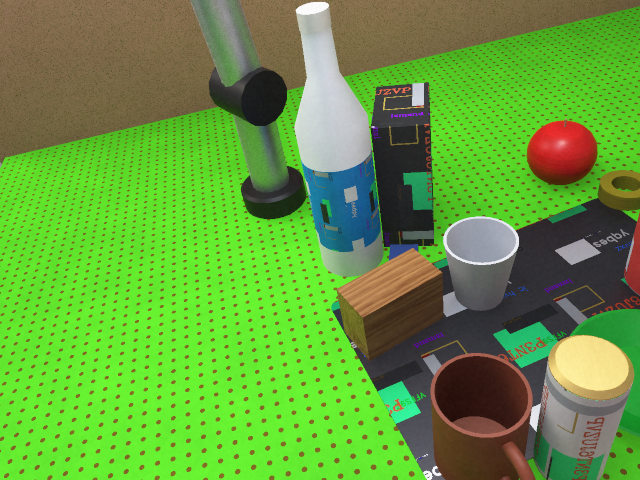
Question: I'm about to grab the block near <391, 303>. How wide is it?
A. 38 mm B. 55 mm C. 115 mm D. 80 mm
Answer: D. 80 mm

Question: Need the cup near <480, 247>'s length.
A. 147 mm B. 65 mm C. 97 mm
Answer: C. 97 mm

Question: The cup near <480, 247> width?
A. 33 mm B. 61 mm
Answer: B. 61 mm

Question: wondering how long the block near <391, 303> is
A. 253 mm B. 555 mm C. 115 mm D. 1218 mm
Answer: C. 115 mm

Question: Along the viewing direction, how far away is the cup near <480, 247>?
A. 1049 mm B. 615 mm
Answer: B. 615 mm

